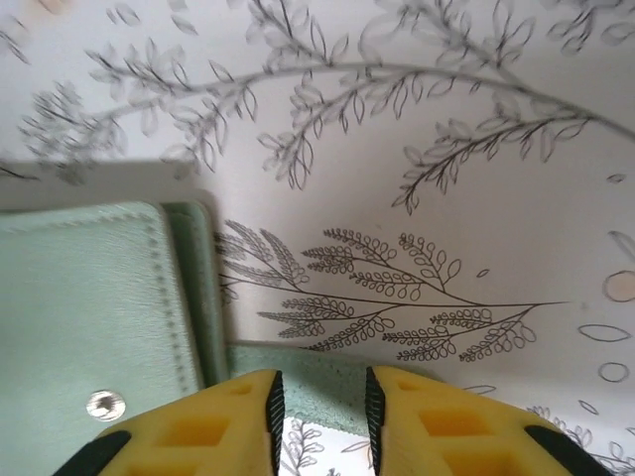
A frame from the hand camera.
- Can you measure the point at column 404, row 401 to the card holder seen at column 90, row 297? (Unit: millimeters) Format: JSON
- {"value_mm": 79}
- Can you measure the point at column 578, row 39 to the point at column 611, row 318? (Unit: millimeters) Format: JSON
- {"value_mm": 64}
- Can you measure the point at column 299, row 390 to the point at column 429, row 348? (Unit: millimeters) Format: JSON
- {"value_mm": 38}
